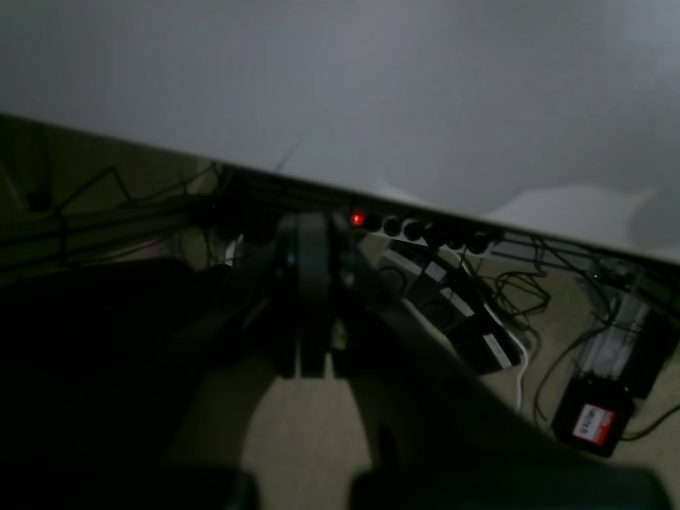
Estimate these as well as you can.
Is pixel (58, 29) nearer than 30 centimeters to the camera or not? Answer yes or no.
yes
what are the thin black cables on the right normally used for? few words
Carrying power or signals
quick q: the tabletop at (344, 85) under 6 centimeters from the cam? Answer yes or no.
no
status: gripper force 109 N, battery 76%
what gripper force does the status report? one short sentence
The gripper force is 109 N.
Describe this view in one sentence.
A dim view past a dark, blurry gripper shows a pale table surface at the top, with cables and black boxes on a tan floor below its edge.
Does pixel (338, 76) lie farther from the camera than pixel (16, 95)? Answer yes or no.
no
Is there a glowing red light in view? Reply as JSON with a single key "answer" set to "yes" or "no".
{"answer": "yes"}
